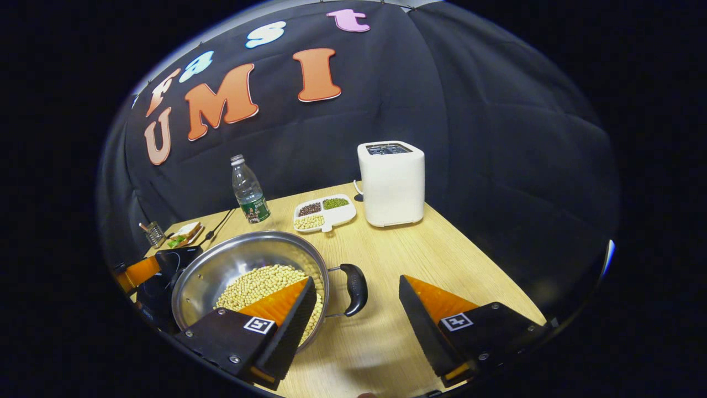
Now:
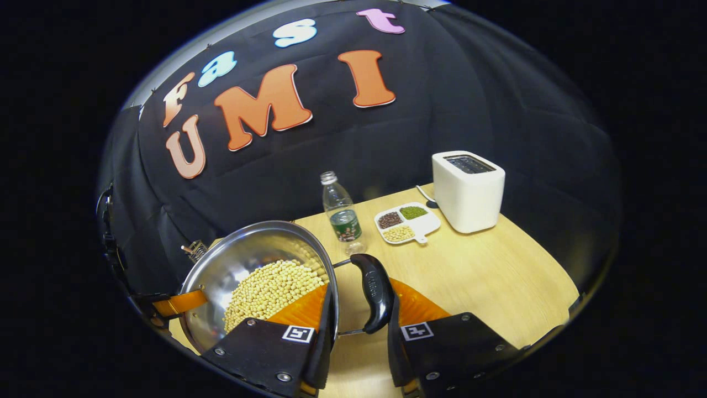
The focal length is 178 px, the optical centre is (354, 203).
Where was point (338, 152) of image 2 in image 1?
[279, 144]
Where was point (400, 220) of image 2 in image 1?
[318, 210]
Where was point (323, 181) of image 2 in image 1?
[232, 162]
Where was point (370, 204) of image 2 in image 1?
[304, 196]
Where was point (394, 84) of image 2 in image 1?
[342, 79]
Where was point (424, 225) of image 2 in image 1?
[338, 216]
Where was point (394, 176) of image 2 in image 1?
[334, 170]
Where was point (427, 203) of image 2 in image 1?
[356, 196]
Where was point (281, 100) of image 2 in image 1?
[235, 95]
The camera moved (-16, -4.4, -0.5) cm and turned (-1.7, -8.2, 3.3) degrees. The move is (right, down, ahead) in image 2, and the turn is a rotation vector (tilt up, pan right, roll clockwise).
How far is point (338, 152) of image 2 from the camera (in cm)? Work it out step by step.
In image 1: (279, 144)
Lens distortion: too large to triangulate
Estimated depth ~ 66.2 cm
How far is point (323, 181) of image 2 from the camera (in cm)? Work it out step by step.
In image 1: (232, 162)
Lens distortion: too large to triangulate
Estimated depth ~ 34.9 cm
